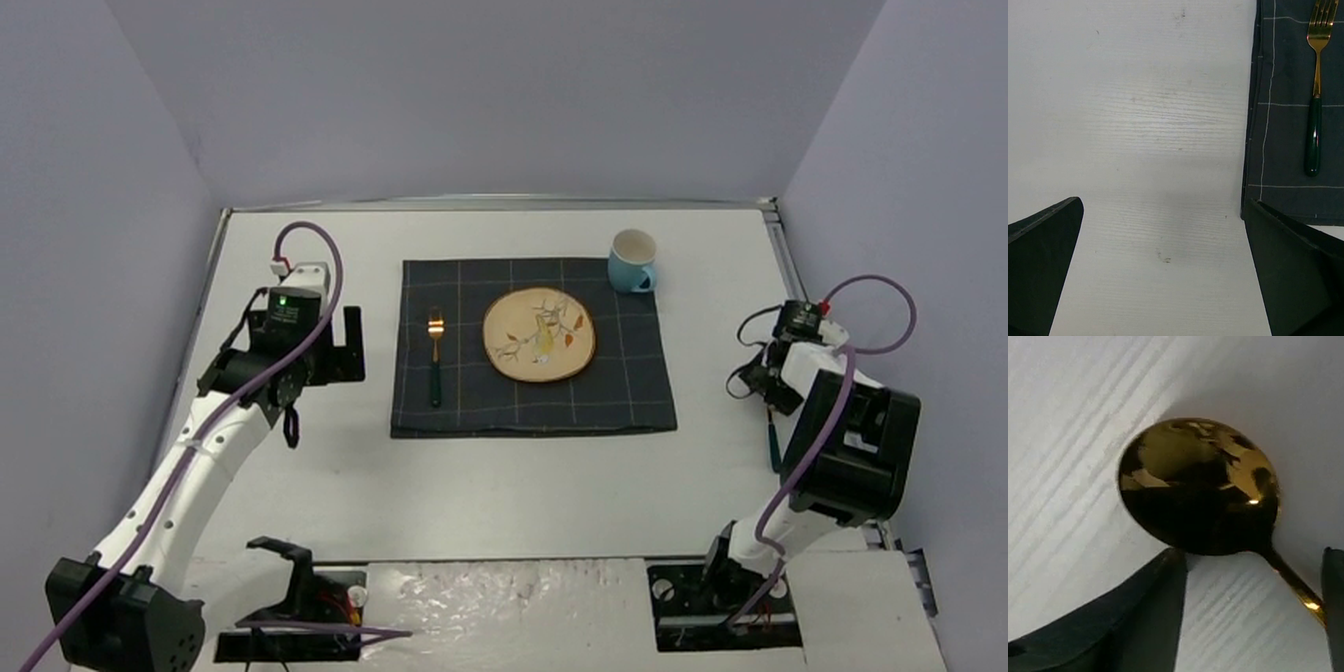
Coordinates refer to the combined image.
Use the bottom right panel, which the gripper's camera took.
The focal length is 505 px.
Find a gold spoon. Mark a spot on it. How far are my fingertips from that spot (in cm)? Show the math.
Where the fingertips would meet: pixel (1251, 559), depth: about 14.9 cm
Gold spoon: pixel (1202, 484), depth: about 13.4 cm
Forward = object depth - fingertip depth = 13.4 - 14.9 = -1.5 cm
Right of the fingertips: about -1.3 cm
Down from the fingertips: about -2.2 cm
Straight-line distance = sqrt(forward^2 + right^2 + down^2) = sqrt((-1.5)^2 + (-1.3)^2 + (-2.2)^2) = 3.0 cm
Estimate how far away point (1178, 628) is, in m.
0.136
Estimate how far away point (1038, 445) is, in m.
0.142
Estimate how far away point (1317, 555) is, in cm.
15.1
